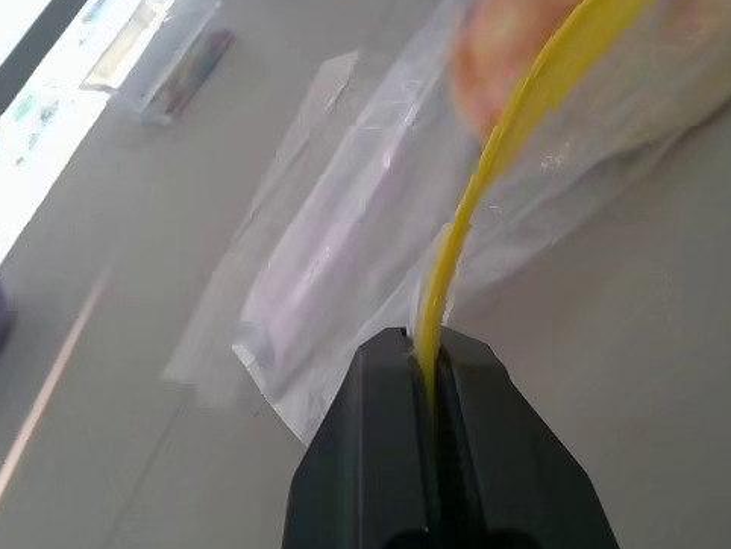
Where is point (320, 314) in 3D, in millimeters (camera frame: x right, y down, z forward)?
(-15, 14, 198)

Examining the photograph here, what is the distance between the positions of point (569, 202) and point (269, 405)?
0.366ft

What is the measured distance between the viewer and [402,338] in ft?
0.29

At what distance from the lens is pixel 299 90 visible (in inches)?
12.39

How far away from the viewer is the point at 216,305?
0.829 ft

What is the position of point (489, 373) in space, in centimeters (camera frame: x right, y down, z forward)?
(1.6, 1.3, 7.7)

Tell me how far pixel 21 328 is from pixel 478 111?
36.2 cm

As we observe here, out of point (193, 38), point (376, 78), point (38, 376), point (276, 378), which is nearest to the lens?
point (276, 378)

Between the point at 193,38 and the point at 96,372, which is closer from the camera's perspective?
the point at 96,372

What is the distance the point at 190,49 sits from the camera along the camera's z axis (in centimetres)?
43.3

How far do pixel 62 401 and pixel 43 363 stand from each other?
0.190 feet

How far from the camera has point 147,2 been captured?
0.48 m

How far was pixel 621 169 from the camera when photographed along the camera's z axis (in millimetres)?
146

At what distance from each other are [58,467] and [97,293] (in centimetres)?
11.6

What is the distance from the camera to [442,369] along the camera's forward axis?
0.08 metres

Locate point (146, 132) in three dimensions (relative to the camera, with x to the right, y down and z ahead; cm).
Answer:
(-16.7, -10.7, 45.8)

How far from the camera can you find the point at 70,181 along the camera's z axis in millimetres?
529

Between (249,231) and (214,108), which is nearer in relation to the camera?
(249,231)

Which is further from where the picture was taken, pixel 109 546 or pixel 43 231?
pixel 43 231

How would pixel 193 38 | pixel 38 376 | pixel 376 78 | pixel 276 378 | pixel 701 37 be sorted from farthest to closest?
pixel 193 38 → pixel 38 376 → pixel 376 78 → pixel 276 378 → pixel 701 37

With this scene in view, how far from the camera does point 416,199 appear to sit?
197 millimetres

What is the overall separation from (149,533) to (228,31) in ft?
1.19

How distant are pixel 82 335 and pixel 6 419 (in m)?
0.07
